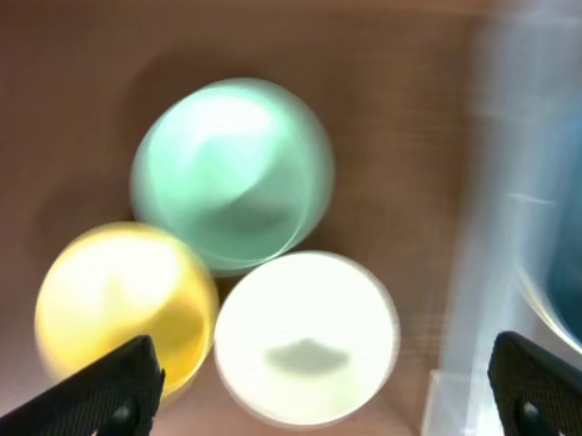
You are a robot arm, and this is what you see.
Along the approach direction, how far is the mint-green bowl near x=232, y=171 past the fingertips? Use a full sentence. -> The approach-axis offset between the TCP and the mint-green bowl near x=232, y=171 is 22.8 cm.
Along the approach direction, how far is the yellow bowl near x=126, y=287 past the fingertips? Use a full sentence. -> The approach-axis offset between the TCP and the yellow bowl near x=126, y=287 is 19.0 cm.
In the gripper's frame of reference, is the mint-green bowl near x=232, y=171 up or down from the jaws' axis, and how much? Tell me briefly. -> Move the gripper 3.9 cm down.
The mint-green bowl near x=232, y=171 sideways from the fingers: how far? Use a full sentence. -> Laterally, the mint-green bowl near x=232, y=171 lies away from the gripper tips by 7.5 cm left.
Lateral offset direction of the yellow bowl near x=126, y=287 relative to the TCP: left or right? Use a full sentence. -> Relative to the gripper, the yellow bowl near x=126, y=287 is on the left.
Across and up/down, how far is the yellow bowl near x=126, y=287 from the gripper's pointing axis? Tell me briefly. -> Move 16.0 cm left and 12.3 cm down.
